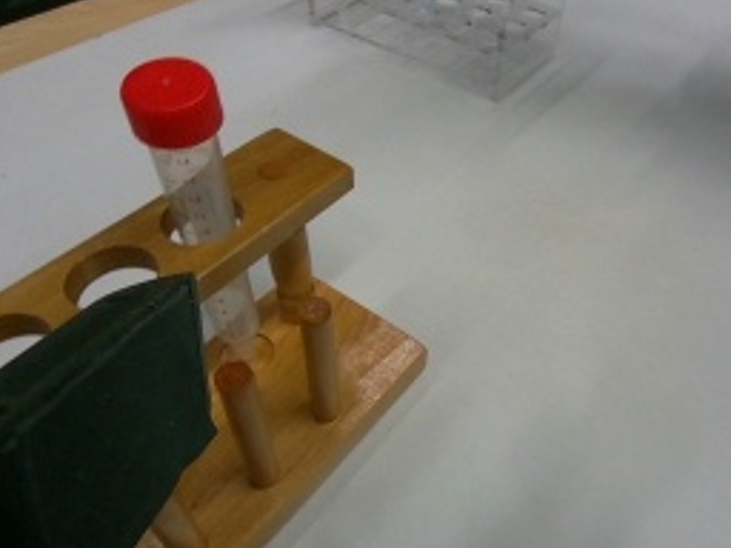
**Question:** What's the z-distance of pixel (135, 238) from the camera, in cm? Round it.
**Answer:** Roughly 18 centimeters

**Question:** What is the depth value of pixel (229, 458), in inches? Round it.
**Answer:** Roughly 8 inches

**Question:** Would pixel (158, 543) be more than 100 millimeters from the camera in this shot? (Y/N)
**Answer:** Y

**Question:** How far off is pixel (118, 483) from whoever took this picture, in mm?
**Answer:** Roughly 72 millimeters

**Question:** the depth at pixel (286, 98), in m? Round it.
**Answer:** Roughly 0.38 meters

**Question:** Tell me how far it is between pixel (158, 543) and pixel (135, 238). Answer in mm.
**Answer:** Roughly 90 millimeters

